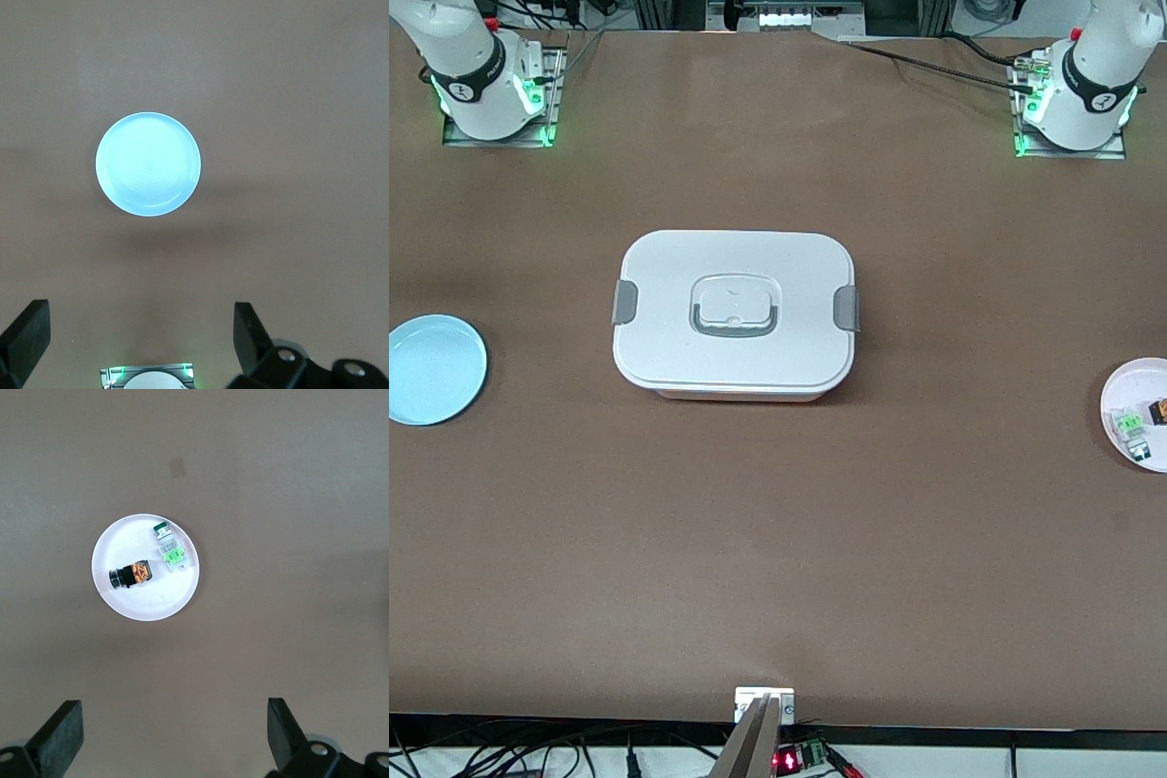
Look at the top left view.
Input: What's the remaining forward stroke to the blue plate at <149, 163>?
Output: Something like 16.3 inches.
